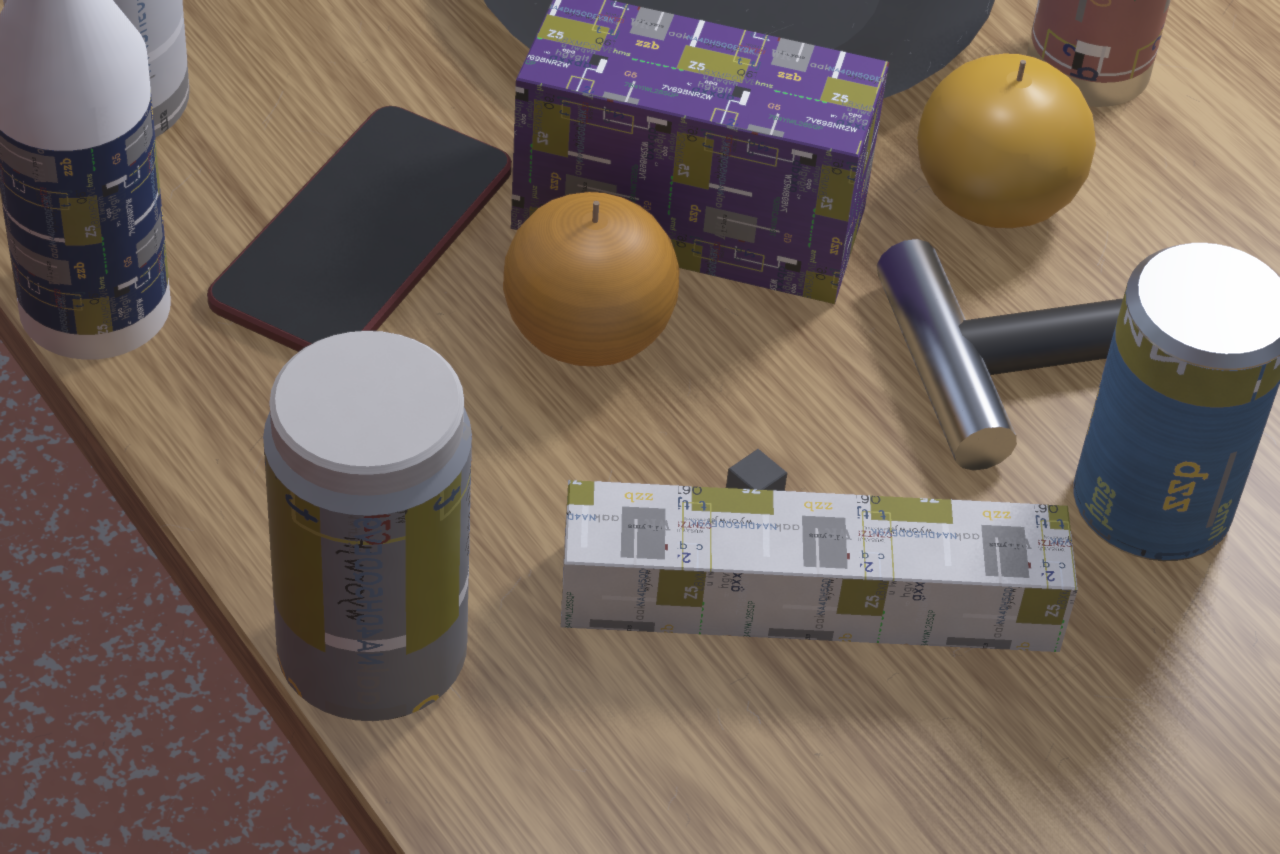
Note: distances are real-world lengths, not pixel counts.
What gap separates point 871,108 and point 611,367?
0.154 m

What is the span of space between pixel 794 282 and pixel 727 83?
0.095 metres

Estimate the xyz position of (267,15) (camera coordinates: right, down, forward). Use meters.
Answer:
(-0.176, -0.194, 1.308)

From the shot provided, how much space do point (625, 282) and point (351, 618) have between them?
0.687 feet

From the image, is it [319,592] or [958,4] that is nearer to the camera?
[319,592]

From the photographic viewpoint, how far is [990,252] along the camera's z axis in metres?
1.231

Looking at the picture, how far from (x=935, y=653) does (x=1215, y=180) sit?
315 millimetres

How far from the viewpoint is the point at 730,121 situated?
1.146 m

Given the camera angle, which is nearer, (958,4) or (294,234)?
(294,234)

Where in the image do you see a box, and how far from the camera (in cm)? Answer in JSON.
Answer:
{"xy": [703, 138], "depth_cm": 115.3}

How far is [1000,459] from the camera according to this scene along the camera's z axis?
114.3 centimetres

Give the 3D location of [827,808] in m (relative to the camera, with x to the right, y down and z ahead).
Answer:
(0.070, 0.142, 1.029)

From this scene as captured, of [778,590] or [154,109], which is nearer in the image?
[778,590]

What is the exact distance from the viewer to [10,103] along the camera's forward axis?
1.056 m

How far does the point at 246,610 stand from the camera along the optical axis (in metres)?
1.074

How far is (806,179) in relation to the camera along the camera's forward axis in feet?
3.787

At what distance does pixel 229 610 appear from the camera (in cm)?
107.3

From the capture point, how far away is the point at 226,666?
190.2 centimetres
